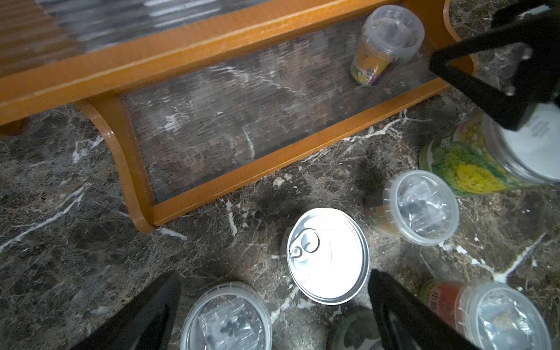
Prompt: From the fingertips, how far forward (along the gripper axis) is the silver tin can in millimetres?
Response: ~66 millimetres

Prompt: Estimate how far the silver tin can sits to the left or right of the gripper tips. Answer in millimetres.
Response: 44 millimetres right

